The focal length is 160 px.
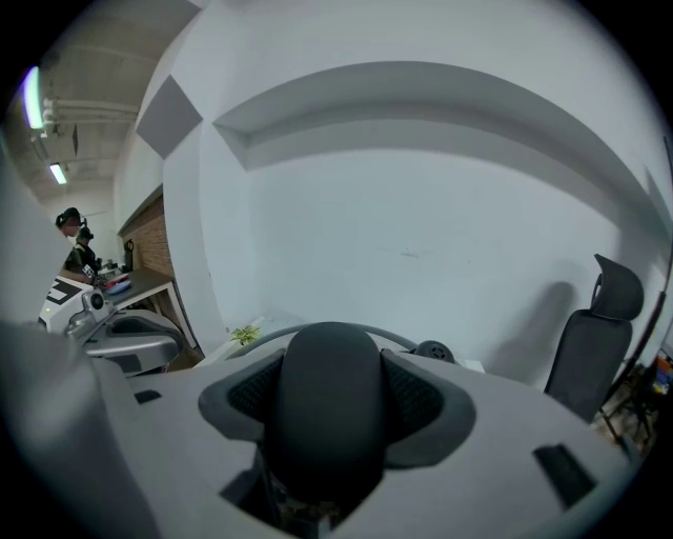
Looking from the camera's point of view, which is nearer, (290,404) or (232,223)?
(290,404)

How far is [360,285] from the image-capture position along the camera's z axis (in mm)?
489

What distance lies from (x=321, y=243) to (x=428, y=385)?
18.23 inches

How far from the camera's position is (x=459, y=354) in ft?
1.428

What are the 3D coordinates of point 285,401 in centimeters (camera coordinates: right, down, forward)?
(-3.0, 7.8, 7.8)

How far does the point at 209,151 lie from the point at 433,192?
0.668 m

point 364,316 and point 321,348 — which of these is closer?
point 321,348

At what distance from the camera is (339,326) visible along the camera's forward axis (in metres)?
0.114

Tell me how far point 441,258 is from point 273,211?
1.782ft

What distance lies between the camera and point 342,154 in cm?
38.6

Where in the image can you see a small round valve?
(436, 351)

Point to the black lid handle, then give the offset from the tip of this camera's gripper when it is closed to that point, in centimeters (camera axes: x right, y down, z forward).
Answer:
[327,395], offset (0.2, 1.9, -2.6)

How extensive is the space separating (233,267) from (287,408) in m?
0.573

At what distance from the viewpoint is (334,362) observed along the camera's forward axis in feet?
0.306

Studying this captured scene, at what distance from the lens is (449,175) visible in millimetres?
317

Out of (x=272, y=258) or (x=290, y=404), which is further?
(x=272, y=258)

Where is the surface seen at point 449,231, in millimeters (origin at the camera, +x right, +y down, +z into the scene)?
(300, -108, 360)

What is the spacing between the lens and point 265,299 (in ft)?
2.127

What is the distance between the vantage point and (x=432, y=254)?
392mm
